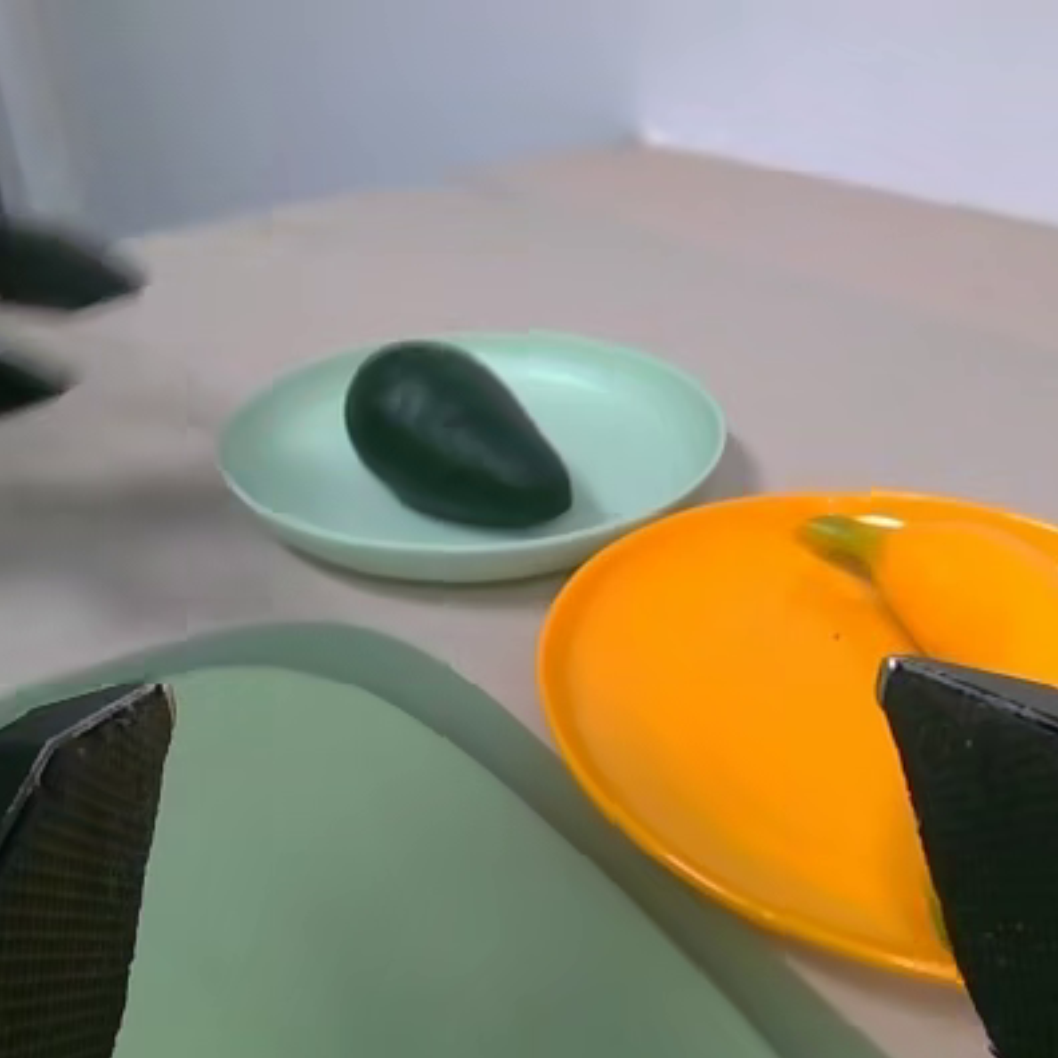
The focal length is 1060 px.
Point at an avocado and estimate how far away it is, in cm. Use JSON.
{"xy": [439, 428], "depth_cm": 37.0}
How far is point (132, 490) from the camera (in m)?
0.424
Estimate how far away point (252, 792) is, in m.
0.273
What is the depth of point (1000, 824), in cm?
8.2
